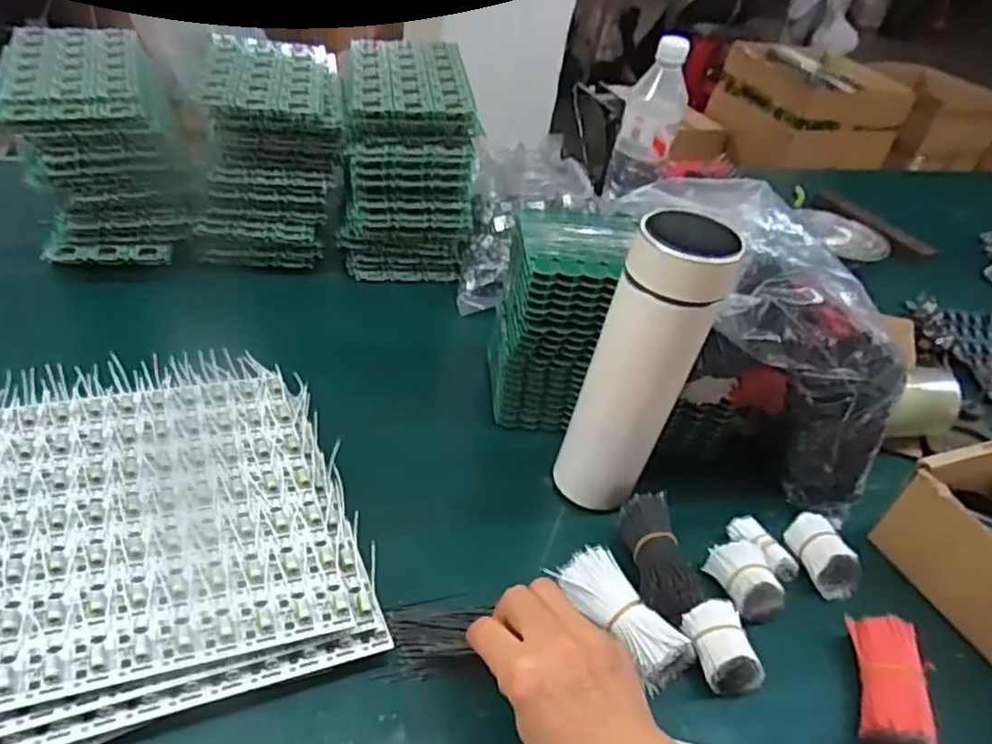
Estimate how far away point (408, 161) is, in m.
0.693
